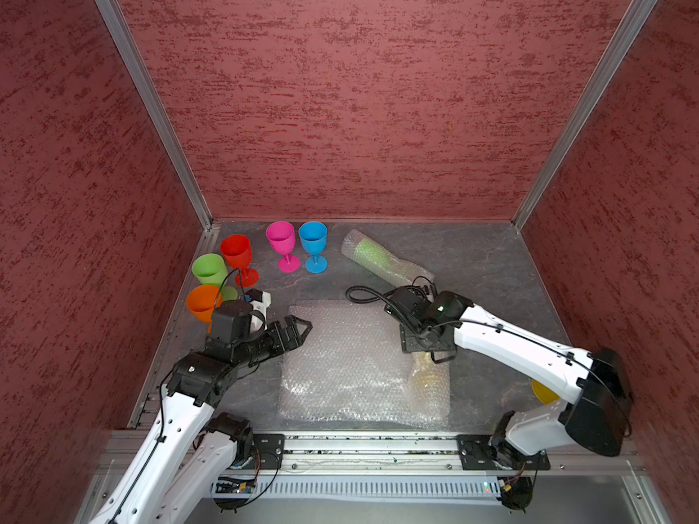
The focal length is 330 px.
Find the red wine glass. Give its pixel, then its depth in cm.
(236, 252), 92.6 cm
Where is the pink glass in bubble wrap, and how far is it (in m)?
(281, 236), 0.991 m
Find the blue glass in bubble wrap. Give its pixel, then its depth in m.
(313, 234), 0.997 m
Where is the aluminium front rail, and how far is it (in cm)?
(332, 451), 77.3 cm
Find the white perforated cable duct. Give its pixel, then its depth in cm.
(483, 485), 72.0 cm
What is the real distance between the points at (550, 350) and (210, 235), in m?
1.13
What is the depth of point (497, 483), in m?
0.73
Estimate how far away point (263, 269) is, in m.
1.10
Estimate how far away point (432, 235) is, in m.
1.20
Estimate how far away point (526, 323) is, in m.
0.98
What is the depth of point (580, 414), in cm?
43.2
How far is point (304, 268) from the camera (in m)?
1.09
